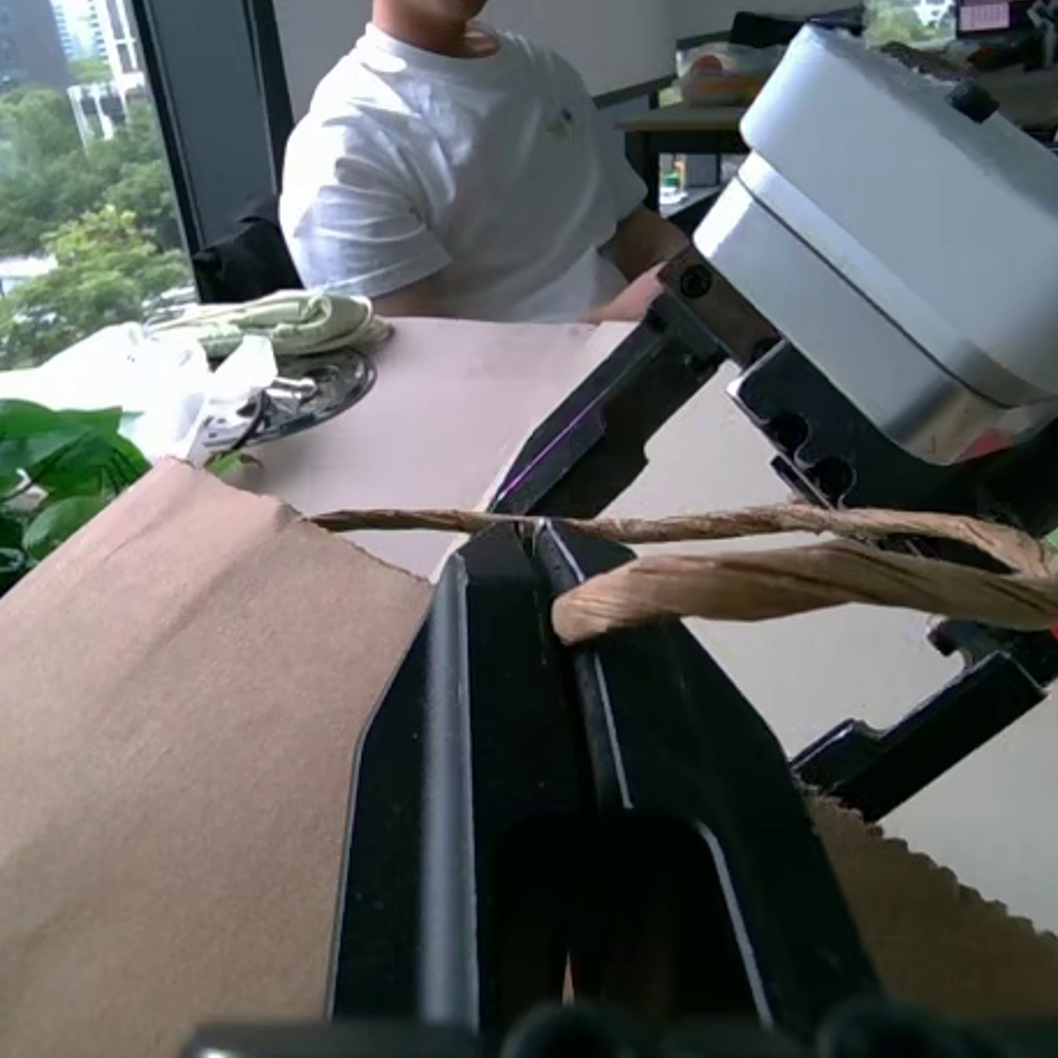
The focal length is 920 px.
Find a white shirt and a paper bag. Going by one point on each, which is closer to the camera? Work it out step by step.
White shirt: at (475, 177), depth ≈ 91.0 cm
Paper bag: at (70, 850), depth ≈ 11.8 cm
Compare the depths: 11.8 < 91.0
Closer to the camera: paper bag
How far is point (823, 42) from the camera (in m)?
0.100
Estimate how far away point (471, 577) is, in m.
0.078
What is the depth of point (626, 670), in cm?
6.8
